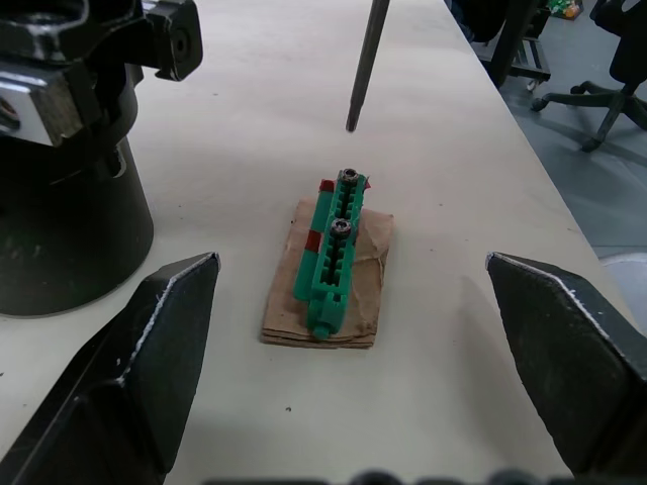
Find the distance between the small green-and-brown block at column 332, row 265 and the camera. I'd estimate 3.8 inches.
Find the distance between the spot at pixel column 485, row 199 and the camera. I'd estimate 5.4 inches.
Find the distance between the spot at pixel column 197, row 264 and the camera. I'd estimate 3.4 inches.
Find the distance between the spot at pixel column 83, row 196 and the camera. I'd estimate 3.2 inches.
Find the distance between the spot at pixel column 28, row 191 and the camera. I'd estimate 2.9 inches.
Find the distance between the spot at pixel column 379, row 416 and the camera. I'd estimate 3.3 inches.
